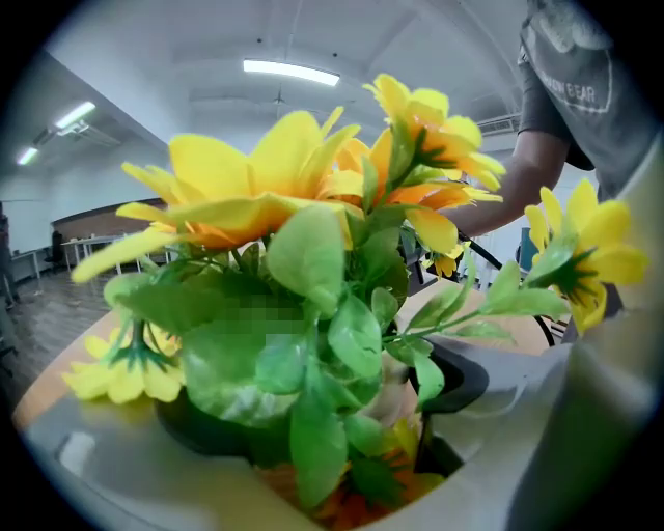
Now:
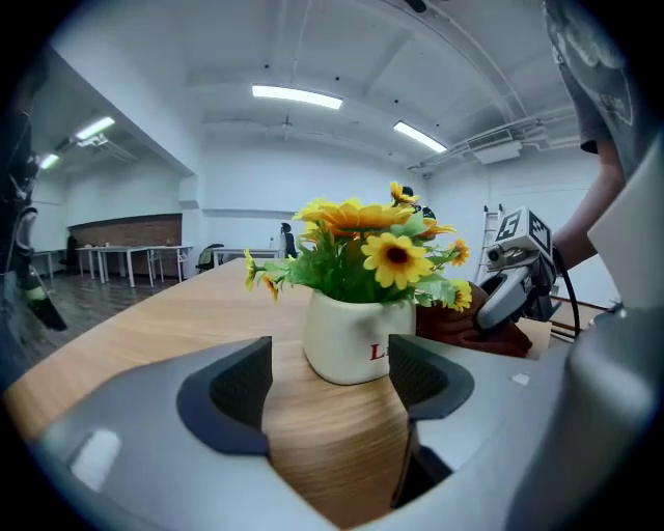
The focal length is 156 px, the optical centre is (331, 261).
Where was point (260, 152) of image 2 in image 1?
[251, 131]
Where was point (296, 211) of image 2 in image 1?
hidden
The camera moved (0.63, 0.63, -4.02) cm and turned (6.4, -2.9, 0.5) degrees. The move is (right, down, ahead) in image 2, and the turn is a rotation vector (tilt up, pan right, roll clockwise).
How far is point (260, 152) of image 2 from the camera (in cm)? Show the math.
Same point in image 1: (251, 131)
Lens distortion: too large to triangulate
Depth by eye ≈ 260.5 cm
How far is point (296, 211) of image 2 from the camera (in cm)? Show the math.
Same point in image 1: hidden, so can't triangulate
Depth by eye ≈ 304.2 cm
